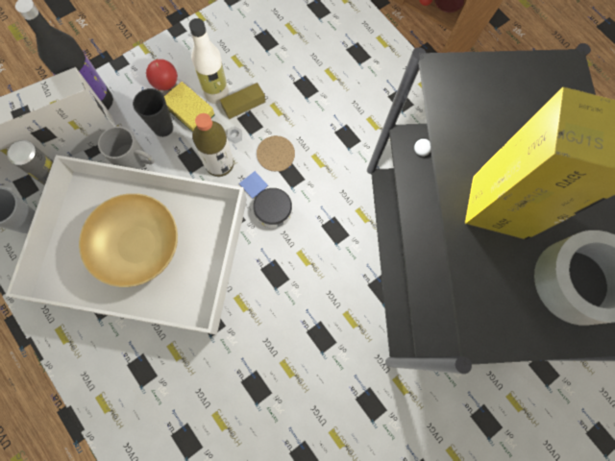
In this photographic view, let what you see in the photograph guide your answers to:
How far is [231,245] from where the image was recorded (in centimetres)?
91.9

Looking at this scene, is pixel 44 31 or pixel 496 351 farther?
pixel 44 31

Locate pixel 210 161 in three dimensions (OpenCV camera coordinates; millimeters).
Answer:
(-202, -144, 949)

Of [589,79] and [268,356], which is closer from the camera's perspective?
[589,79]

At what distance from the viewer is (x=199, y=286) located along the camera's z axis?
95.7cm

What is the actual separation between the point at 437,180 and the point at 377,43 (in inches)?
26.77

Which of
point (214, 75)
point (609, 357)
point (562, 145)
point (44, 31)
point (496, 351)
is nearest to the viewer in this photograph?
point (562, 145)

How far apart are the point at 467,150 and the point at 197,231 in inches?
23.80

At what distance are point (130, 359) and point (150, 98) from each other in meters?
0.553

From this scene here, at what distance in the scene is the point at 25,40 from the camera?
6.312 ft

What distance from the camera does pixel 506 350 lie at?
53.6 centimetres

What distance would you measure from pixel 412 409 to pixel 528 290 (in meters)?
0.456

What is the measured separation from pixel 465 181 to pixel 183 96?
0.713 meters

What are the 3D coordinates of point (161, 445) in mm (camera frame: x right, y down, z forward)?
(-281, 414, 875)

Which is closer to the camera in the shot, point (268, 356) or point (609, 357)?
point (609, 357)

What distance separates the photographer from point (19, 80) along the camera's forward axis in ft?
6.142

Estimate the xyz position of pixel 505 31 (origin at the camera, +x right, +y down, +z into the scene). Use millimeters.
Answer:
(881, -886, 2014)

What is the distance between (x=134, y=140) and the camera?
95.8cm

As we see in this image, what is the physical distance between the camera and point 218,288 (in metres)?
0.885

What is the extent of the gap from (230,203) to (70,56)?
1.382 feet

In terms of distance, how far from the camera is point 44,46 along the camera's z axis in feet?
2.795

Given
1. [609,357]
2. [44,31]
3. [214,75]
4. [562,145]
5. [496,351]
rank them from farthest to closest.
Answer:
[214,75]
[44,31]
[609,357]
[496,351]
[562,145]

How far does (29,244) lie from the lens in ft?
2.967
